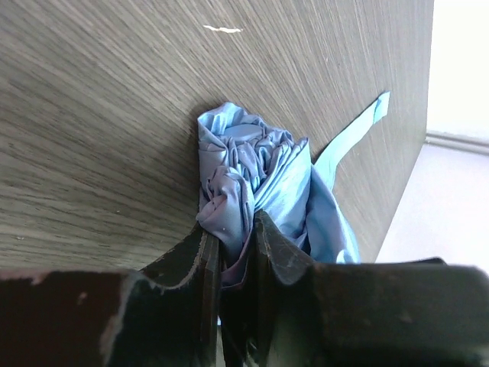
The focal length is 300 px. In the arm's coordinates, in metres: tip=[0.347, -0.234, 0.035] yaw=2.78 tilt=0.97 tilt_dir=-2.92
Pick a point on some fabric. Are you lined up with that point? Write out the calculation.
Fabric: pixel (255, 170)
Where the gripper would land if lowered straight down: (203, 207)
Gap right in the image ≈ 0.005 m
Gap up in the image ≈ 0.027 m
Image right, in the arm's axes = (cos(yaw), sin(yaw)) = (cos(2.78), sin(2.78)) = (-0.935, 0.354)
Image up, in the arm's axes = (-sin(yaw), cos(yaw)) = (-0.354, -0.935)
Move = gap right * image right + gap up * image up = 0.005 * (-0.935, 0.354) + 0.027 * (-0.354, -0.935) = (-0.014, -0.023) m
Goal = tip + move = (0.347, -0.234) + (-0.014, -0.023) = (0.333, -0.257) m
Distance to move = sqrt((-0.014)^2 + (-0.023)^2) = 0.027 m
Lined up (within 0.02 m)? 0.027 >= 0.02, so no
